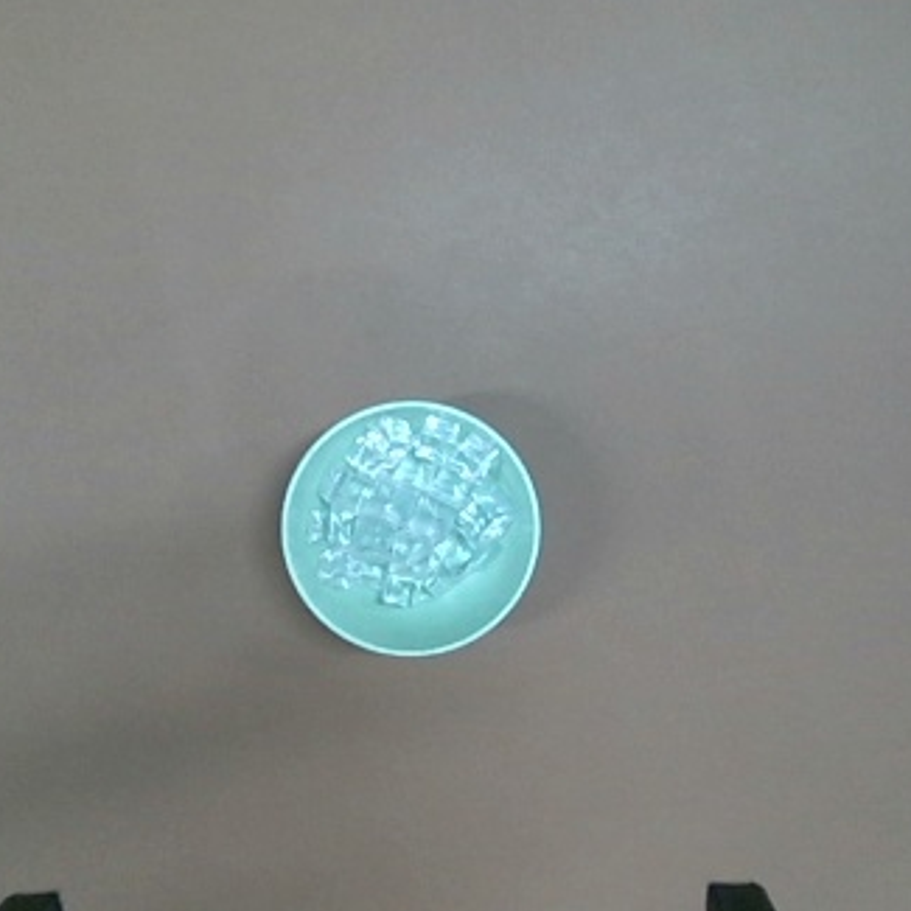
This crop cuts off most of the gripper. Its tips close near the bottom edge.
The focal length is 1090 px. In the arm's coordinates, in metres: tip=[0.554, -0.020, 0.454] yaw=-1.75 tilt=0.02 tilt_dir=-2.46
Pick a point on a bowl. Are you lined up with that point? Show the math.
Bowl: pixel (413, 533)
Where the gripper would land: (419, 519)
Offset right in the image ≈ -0.004 m
Offset up in the image ≈ -0.008 m
Image right, in the arm's axes = (cos(yaw), sin(yaw)) = (cos(-1.75), sin(-1.75)) = (-0.178, -0.984)
Image up, in the arm's axes = (-sin(yaw), cos(yaw)) = (0.984, -0.178)
Move = offset right × image right + offset up × image up = -0.004 × (-0.178, -0.984) + (-0.008) × (0.984, -0.178) = (-0.007, 0.005) m
Target = tip + move = (0.554, -0.020) + (-0.007, 0.005) = (0.547, -0.015) m
Distance to move = √((-0.007)² + 0.005²) = 0.009 m
Lined up (within 0.02 m)? 0.009 < 0.02, so yes
